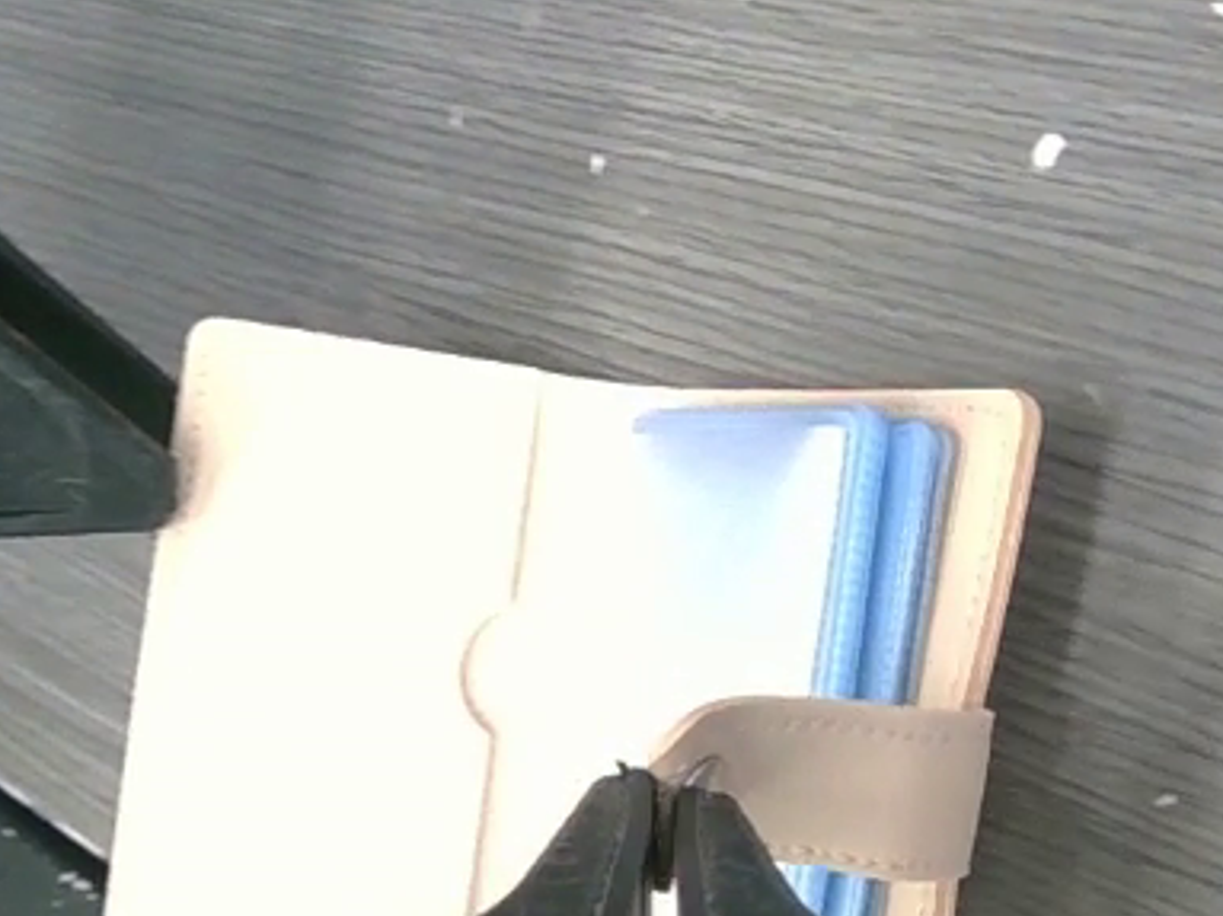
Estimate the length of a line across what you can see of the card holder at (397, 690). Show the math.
Physical size ≈ 12.8 cm
Opposite edges: (146, 630), (982, 705)
Apparent size = √((982 − 146)² + (705 − 630)²) = 839 px
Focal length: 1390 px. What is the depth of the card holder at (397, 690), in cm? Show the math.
Distance = focal length × physical size / apparent size = 1390 × 12.8 / 839 = 21.2 cm
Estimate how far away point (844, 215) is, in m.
0.22
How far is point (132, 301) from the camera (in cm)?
30.4
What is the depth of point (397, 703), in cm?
22.2
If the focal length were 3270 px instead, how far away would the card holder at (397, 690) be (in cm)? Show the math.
Distance = focal length × physical size / apparent size = 3270 × 12.8 / 839 = 49.9 cm
